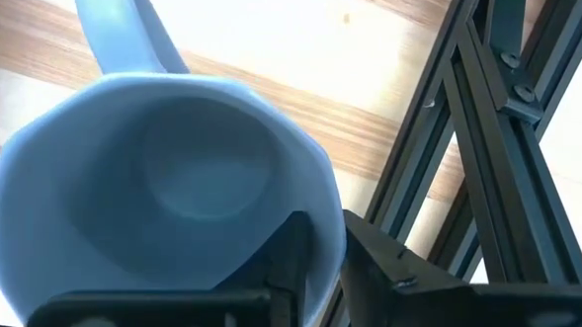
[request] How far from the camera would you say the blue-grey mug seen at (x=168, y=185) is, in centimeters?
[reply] The camera is separated from the blue-grey mug seen at (x=168, y=185) by 13.7 cm.
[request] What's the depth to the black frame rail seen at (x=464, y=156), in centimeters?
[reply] In camera coordinates, the black frame rail seen at (x=464, y=156) has a depth of 13.7 cm.
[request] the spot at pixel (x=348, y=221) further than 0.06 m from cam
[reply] Yes
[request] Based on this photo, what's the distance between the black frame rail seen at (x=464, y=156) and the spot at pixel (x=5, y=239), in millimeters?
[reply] Between the black frame rail seen at (x=464, y=156) and the spot at pixel (x=5, y=239), the distance is 155 mm.
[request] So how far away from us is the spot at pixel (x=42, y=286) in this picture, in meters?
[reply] The range from the camera to the spot at pixel (x=42, y=286) is 0.079 m.
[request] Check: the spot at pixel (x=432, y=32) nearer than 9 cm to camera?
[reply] No
